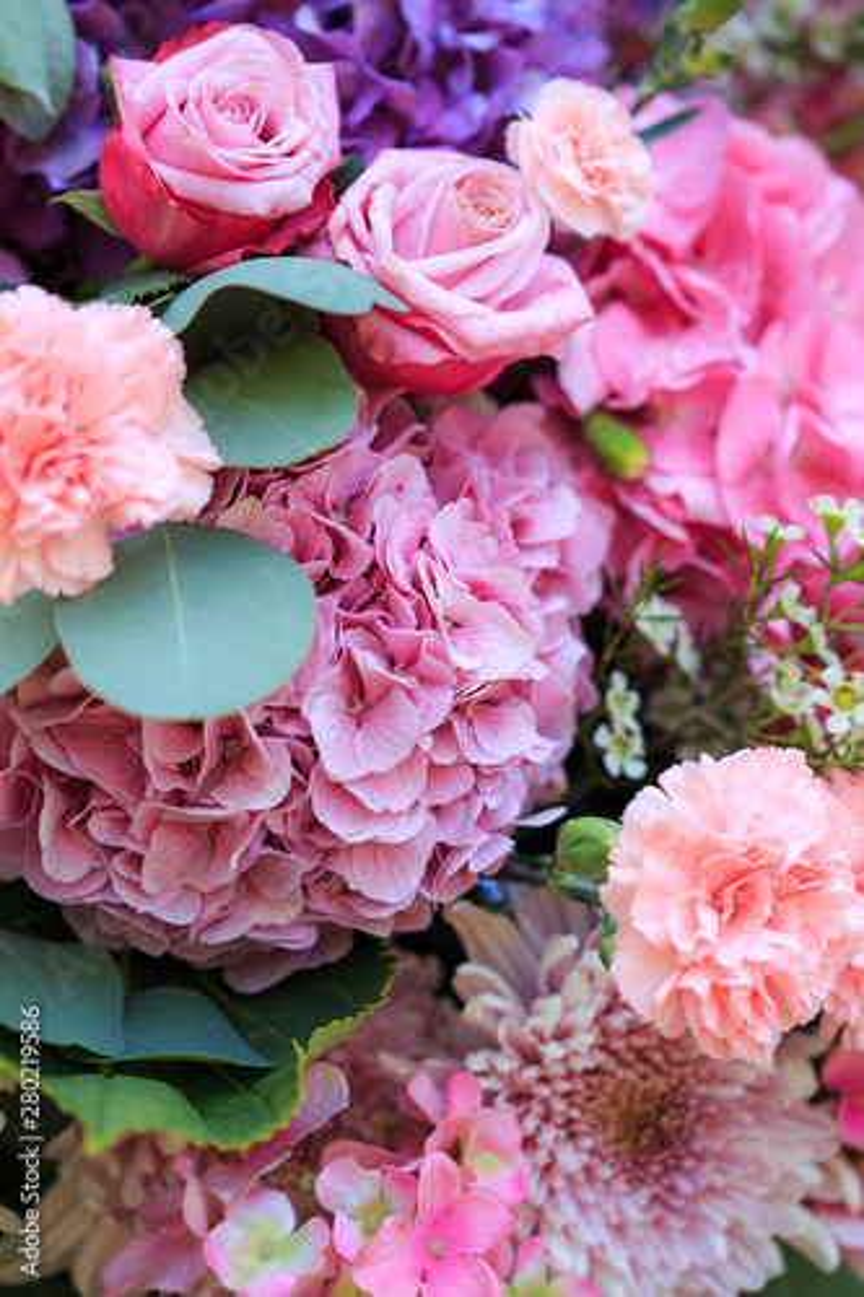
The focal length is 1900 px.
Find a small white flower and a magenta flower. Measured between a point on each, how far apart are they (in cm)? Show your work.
Small white flower: pixel (668, 631), depth ≈ 47.7 cm
Magenta flower: pixel (473, 1134), depth ≈ 42.6 cm
Gap across the image ≈ 12.4 cm
Depth gap = 47.7 - 42.6 = 5.1 cm
Total distance = √(gap across the image² + depth gap²) = √(12.4² + 5.1²) = 13.4 cm
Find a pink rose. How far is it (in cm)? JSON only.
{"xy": [452, 271], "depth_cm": 40.5}
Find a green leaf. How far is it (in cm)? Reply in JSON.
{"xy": [190, 623], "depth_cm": 36.4}
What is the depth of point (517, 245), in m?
0.411
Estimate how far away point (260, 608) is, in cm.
37.0
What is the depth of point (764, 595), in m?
0.458
